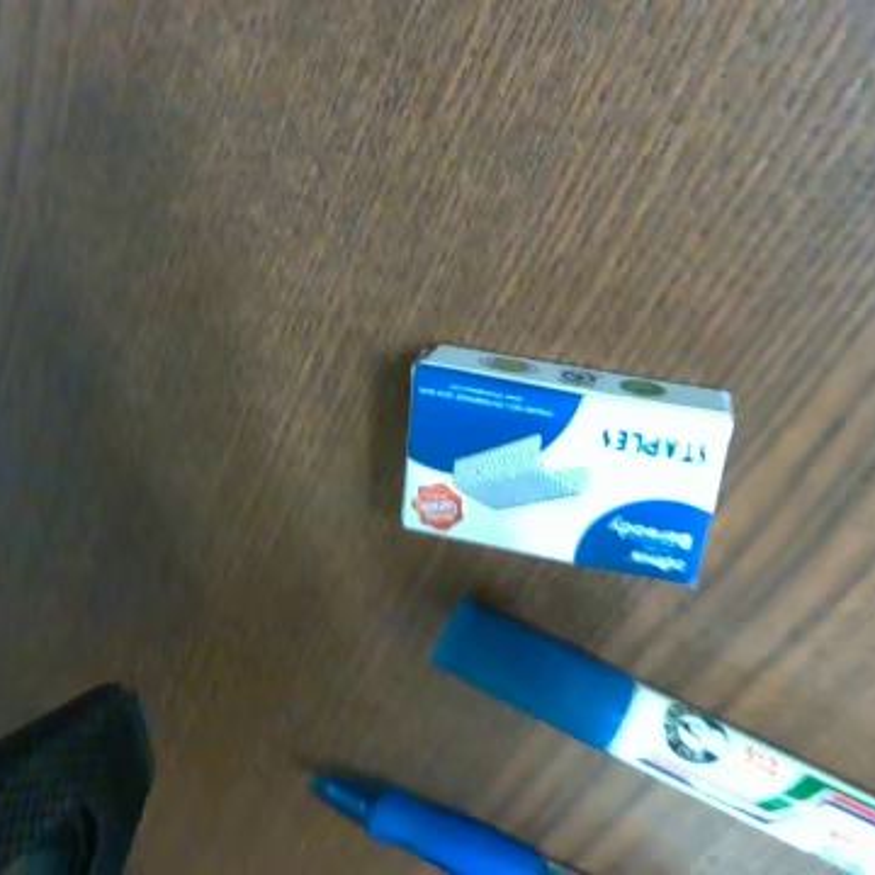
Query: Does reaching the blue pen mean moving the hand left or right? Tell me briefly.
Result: Left!
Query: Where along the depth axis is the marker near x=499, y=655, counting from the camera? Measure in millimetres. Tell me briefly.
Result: Roughly 149 mm.
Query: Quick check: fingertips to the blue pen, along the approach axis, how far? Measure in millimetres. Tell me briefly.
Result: Close to 51 mm.
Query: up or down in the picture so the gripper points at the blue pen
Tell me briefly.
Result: Down, toward the blue pen.
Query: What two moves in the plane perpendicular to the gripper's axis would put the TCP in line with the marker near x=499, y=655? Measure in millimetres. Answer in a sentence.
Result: You'd move 6 mm left and 29 mm down.
